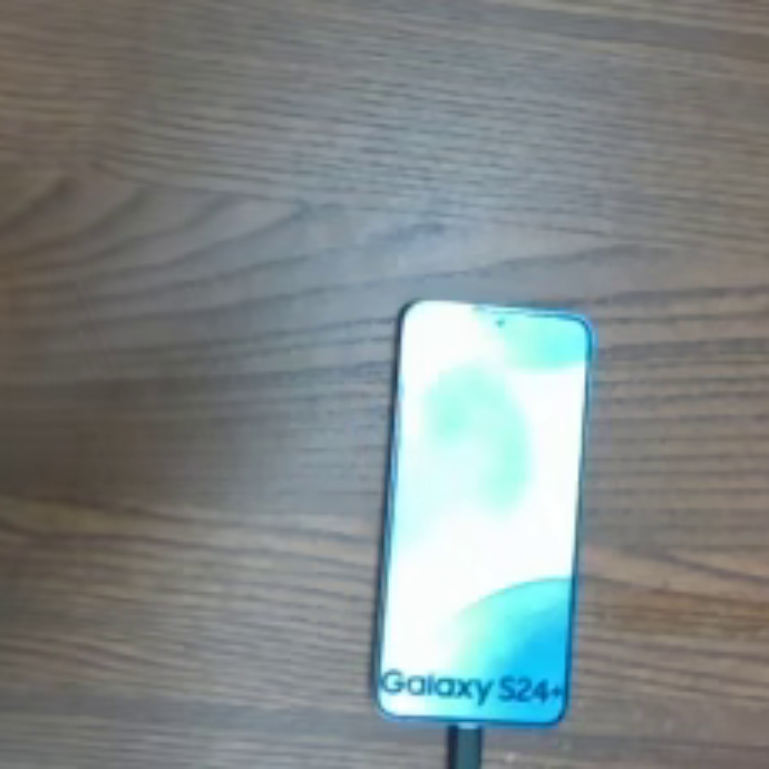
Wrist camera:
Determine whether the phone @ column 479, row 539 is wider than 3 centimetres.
Yep.

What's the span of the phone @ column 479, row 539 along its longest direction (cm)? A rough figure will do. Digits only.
16

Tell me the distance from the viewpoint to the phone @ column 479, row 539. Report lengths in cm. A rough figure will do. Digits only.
42

